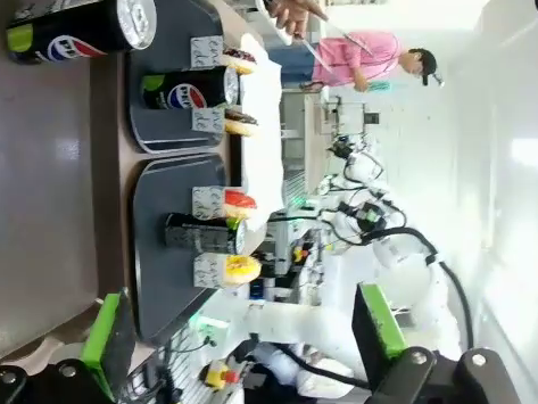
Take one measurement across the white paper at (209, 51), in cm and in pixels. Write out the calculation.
Actual span ≈ 5.1 cm
Edges: (191, 51), (222, 51)
Apparent span = 222 - 191 = 31 px
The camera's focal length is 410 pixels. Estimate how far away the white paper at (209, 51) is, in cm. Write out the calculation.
Depth = focal length · actual span / apparent span = 410 · 5.1 / 31 = 67.5 cm
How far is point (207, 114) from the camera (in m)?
0.651
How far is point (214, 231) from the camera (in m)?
0.549
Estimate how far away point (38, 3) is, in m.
0.297
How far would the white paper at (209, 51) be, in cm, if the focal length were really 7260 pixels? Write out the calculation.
Depth = focal length · actual span / apparent span = 7260 · 5.1 / 31 = 1194.4 cm
